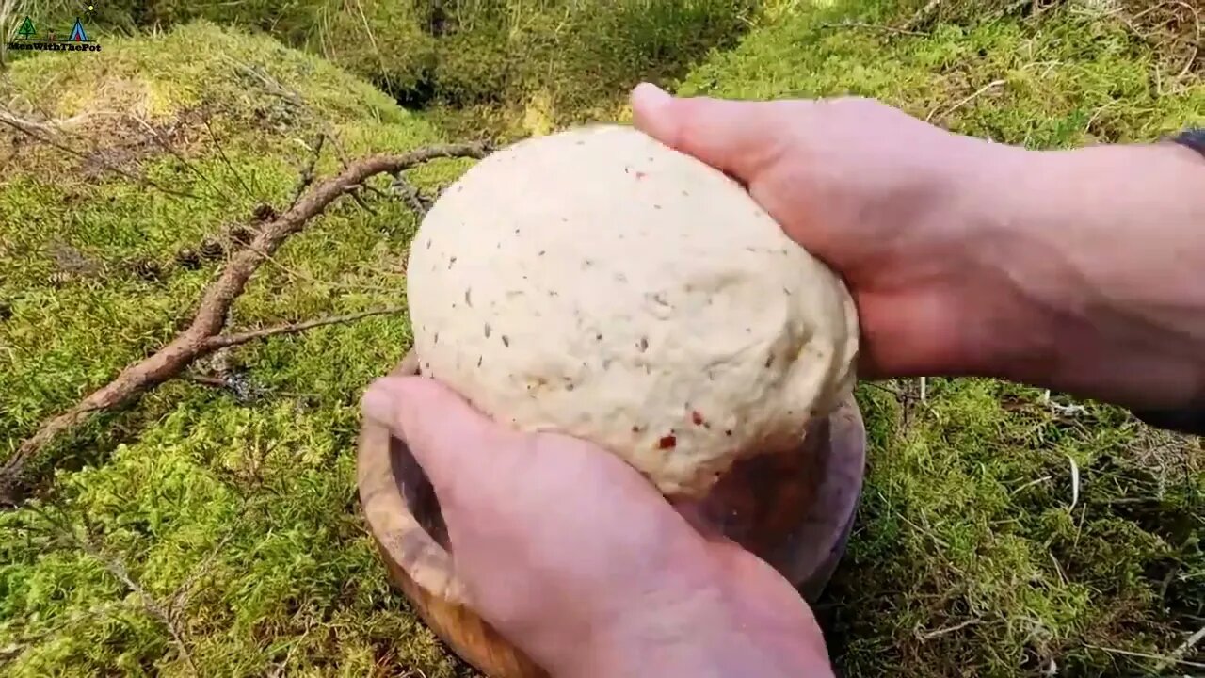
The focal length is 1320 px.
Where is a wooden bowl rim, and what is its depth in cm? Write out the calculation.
Position in the image: (440, 561)
Endpoints: (364, 510), (859, 496)
Span in the image = √((859 − 364)² + (510 − 496)²) = 495 px
Physical span ≈ 24.7 cm
Depth = focal length × physical span ÷ span in the image = 1320 × 24.7 ÷ 495 = 65.9 cm
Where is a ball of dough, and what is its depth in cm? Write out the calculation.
Position in the image: (628, 307)
Endpoints: (418, 231), (852, 382)
Span in the image = √((852 − 418)² + (382 − 231)²) = 460 px
Physical span ≈ 20.5 cm
Depth = focal length × physical span ÷ span in the image = 1320 × 20.5 ÷ 460 = 58.8 cm
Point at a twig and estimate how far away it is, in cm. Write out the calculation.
Position in the image: (294, 329)
Endpoints: (205, 346), (405, 307)
Span in the image = √((405 − 205)² + (346 − 307)²) = 204 px
Physical span ≈ 12.4 cm
Depth = focal length × physical span ÷ span in the image = 1320 × 12.4 ÷ 204 = 80.2 cm
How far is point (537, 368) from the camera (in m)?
0.581
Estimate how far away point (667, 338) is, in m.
0.575
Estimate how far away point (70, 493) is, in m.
0.775
